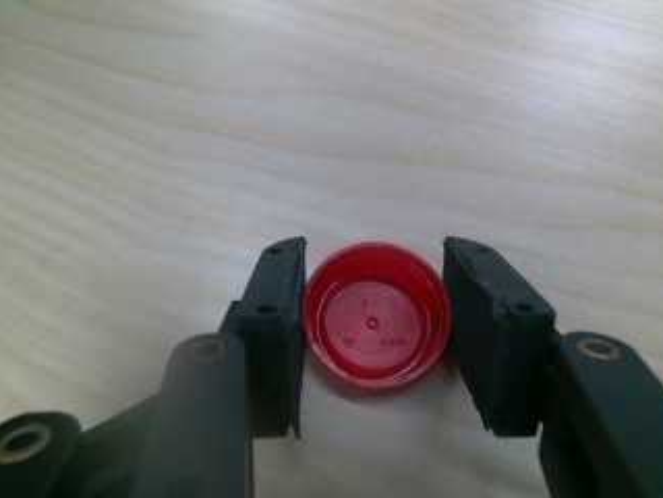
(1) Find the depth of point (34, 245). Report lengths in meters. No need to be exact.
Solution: ~0.12 meters
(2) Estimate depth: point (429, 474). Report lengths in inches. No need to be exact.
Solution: ~4 inches
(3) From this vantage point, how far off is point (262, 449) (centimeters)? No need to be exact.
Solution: ~10 centimeters
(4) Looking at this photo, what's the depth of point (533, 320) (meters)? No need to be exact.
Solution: ~0.07 meters
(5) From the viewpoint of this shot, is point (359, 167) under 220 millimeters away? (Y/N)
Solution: Y
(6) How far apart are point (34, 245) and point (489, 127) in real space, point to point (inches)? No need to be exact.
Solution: ~5 inches
